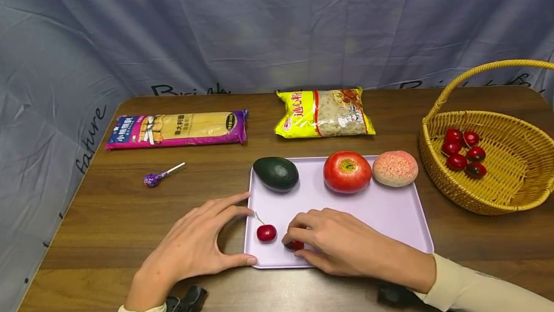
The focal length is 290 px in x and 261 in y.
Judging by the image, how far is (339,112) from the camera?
59.9cm

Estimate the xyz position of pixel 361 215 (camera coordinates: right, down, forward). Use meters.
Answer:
(0.157, 0.121, 0.540)

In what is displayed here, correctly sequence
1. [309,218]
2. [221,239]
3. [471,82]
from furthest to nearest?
[471,82]
[221,239]
[309,218]

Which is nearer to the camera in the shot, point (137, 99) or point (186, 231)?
point (186, 231)

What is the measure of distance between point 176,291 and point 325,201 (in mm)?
280

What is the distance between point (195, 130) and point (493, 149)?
0.606m

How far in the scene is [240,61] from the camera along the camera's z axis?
60.7 cm

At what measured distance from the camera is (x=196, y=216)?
1.587 ft

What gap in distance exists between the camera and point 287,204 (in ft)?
1.763

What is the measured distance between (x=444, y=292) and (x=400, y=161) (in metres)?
0.217

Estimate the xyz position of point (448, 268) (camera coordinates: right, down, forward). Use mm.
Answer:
(216, 156, 367)

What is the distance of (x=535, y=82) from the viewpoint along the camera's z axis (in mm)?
639

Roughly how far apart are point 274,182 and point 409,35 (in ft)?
1.338

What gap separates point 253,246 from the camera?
1.648 ft

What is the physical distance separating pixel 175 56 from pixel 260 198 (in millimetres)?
371

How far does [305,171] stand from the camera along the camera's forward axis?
0.562 m

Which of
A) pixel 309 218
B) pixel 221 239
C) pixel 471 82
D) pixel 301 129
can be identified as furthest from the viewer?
pixel 471 82

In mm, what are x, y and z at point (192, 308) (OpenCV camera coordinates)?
(-119, 237, 444)

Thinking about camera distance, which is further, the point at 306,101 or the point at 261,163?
the point at 306,101

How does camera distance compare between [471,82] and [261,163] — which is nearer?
[261,163]

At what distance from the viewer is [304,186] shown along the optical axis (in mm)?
552

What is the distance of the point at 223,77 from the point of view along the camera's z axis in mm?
657

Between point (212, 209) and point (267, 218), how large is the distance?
0.317 ft
